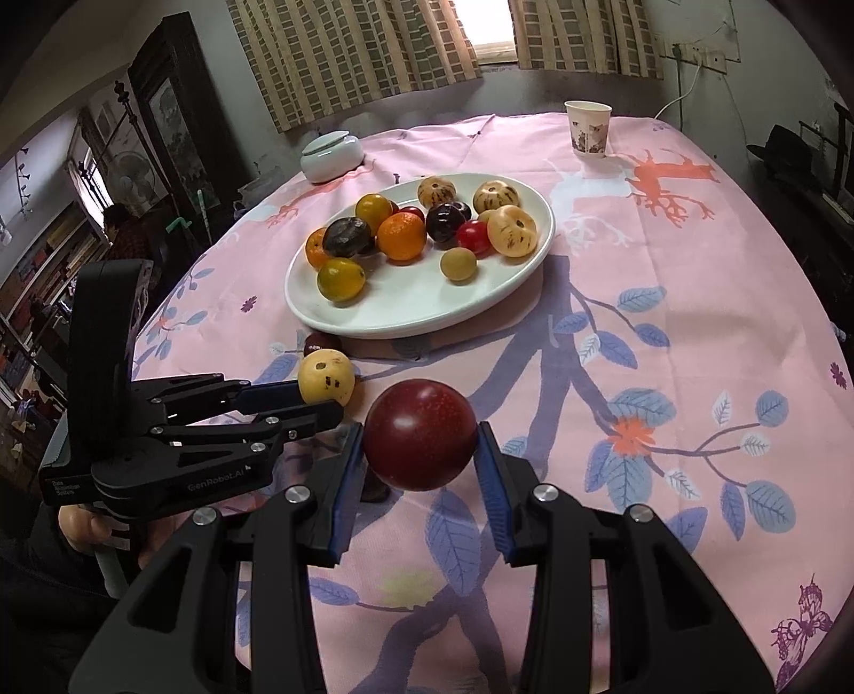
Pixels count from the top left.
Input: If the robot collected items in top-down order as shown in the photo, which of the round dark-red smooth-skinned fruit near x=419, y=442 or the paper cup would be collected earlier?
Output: the paper cup
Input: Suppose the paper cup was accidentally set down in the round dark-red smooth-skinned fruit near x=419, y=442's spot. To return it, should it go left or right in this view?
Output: right
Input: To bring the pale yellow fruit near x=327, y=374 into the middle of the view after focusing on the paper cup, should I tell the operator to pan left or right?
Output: left
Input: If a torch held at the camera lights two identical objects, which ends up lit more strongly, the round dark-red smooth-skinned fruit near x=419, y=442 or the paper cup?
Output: the round dark-red smooth-skinned fruit
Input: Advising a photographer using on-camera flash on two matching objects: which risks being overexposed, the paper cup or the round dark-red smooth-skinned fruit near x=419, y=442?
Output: the round dark-red smooth-skinned fruit
